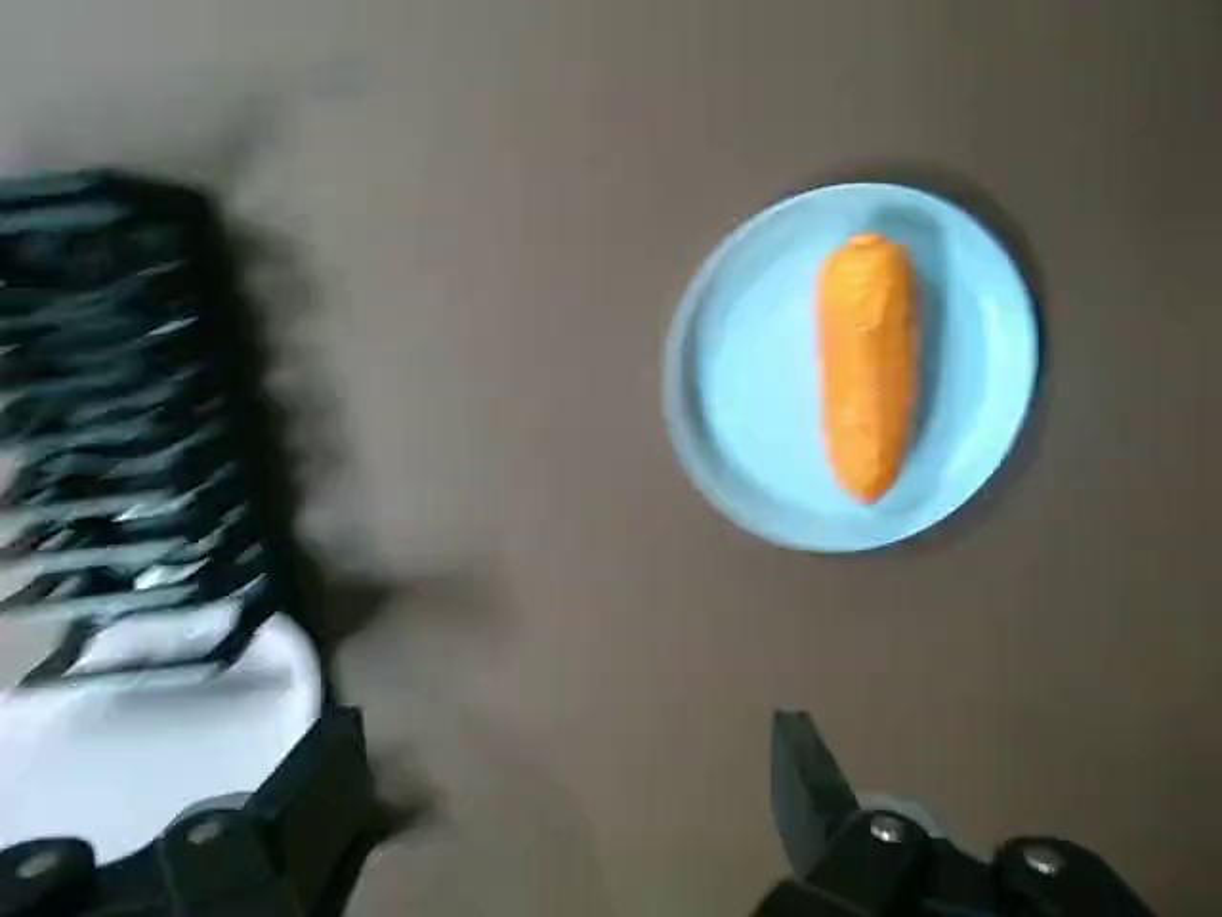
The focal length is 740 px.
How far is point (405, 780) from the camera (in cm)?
44.7
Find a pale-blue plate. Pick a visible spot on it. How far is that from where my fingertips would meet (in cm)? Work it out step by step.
Where the fingertips would meet: pixel (573, 720), depth ≈ 15.6 cm
Pale-blue plate: pixel (764, 440), depth ≈ 39.4 cm
Ahead = object depth − fingertip depth = 39.4 − 15.6 = 23.8 cm
Right of the fingertips ≈ 8.9 cm
Down from the fingertips ≈ -6.6 cm
Distance = √(ahead² + right² + down²) = √(23.8² + 8.9² + (-6.6)²) = 26.3 cm
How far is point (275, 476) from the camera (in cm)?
39.9
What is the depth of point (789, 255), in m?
0.370
